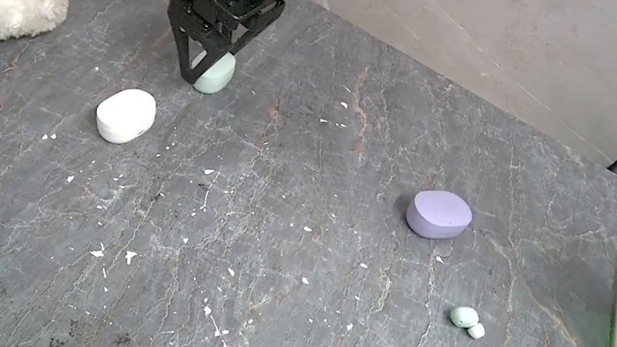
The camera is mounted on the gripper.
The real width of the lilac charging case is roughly 63mm.
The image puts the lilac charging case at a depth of 417mm.
